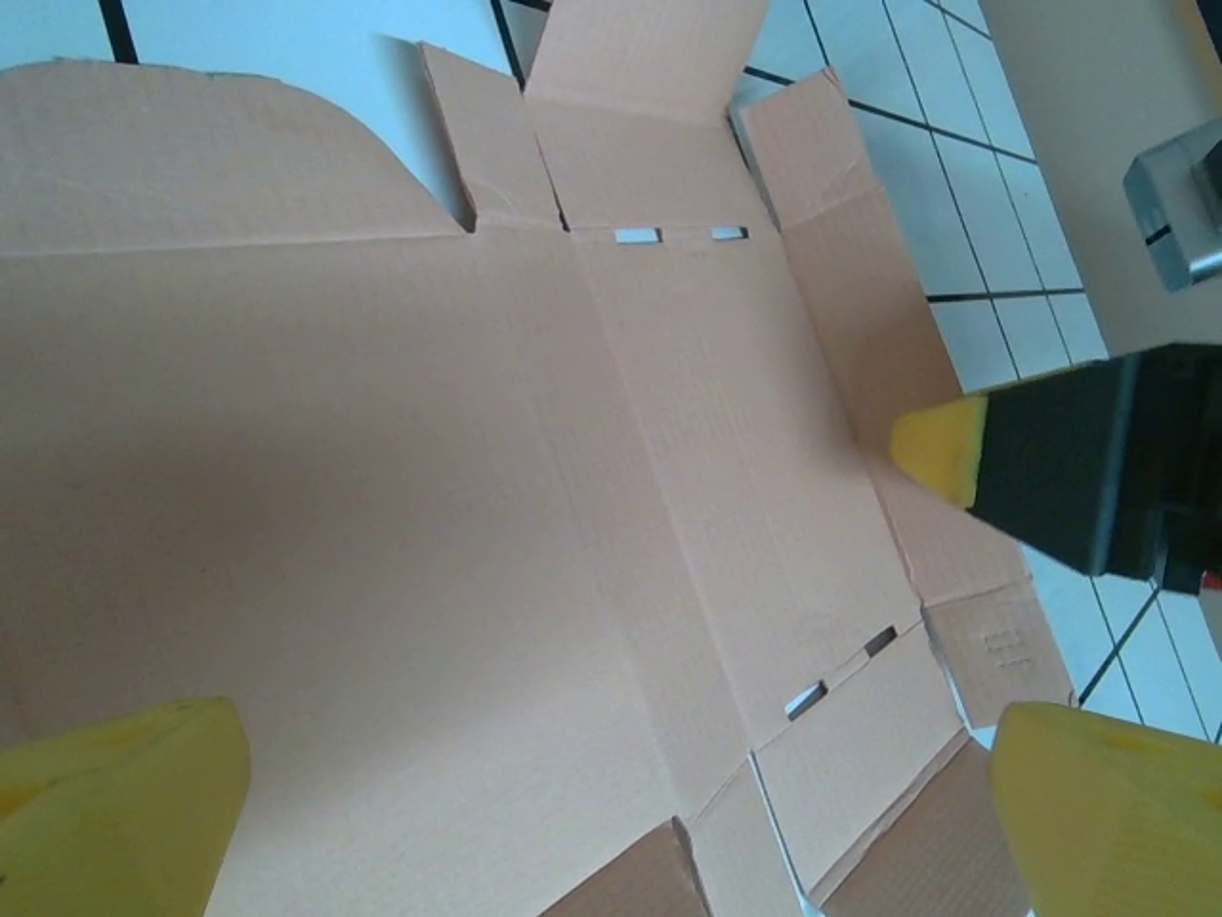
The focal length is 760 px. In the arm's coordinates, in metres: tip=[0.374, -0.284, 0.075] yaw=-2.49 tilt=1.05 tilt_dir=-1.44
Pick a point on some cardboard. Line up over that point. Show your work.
Cardboard: at (541, 545)
Where the gripper would land: (386, 748)
Error right in the picture ~ 0.032 m
Error up in the picture ~ 0.046 m
Picture right, in the arm's axes = (cos(yaw), sin(yaw)) = (cos(-2.49), sin(-2.49)) = (-0.795, -0.606)
Picture up, in the arm's axes = (-sin(yaw), cos(yaw)) = (0.606, -0.795)
Move = error right * picture right + error up * picture up = 0.032 * (-0.795, -0.606) + 0.046 * (0.606, -0.795) = (0.002, -0.056) m
Target = tip + move = (0.374, -0.284) + (0.002, -0.056) = (0.376, -0.340) m
Distance to move = sqrt(0.002**2 + (-0.056)**2) = 0.056 m
Already lined up (within 0.02 m)? 0.056 >= 0.02, so no
